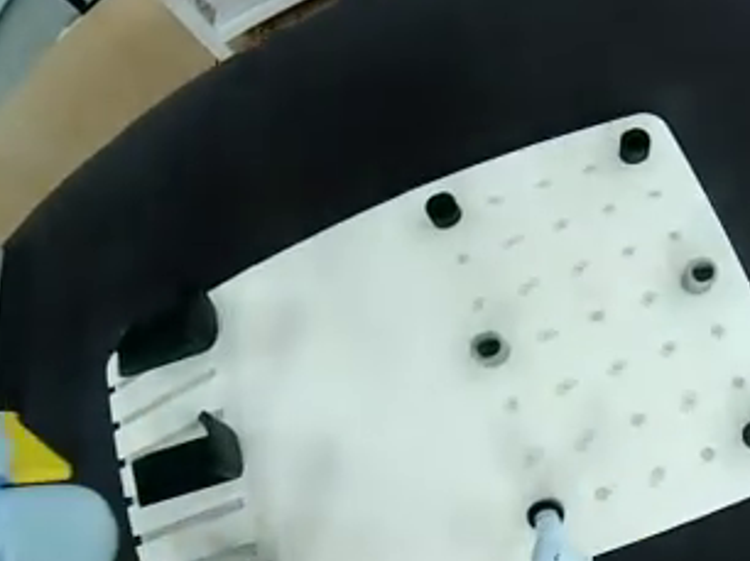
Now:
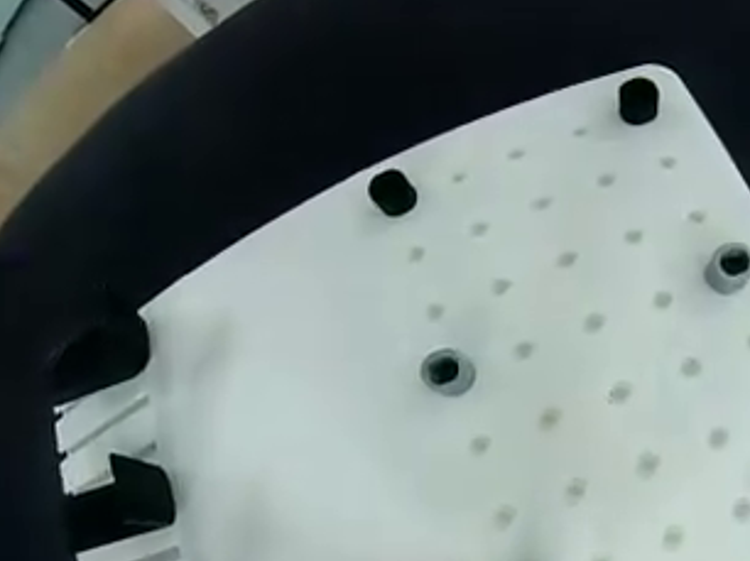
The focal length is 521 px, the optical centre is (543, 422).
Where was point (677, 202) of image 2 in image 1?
[661, 224]
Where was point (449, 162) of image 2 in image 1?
[487, 188]
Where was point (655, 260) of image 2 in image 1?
[644, 269]
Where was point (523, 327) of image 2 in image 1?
[545, 317]
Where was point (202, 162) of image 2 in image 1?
[256, 169]
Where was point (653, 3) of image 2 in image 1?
[647, 54]
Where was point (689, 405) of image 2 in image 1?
[668, 377]
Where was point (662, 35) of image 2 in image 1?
[654, 84]
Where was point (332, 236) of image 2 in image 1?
[389, 241]
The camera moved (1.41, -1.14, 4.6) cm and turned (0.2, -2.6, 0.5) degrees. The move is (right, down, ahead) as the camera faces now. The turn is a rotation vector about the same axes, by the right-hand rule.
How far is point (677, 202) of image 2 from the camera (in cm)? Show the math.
Match in image 1: (661, 224)
Lens distortion: too large to triangulate
Depth ≈ 13.6 cm
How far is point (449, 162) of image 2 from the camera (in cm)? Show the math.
Match in image 1: (487, 188)
Lens distortion: too large to triangulate
Depth ≈ 14.6 cm
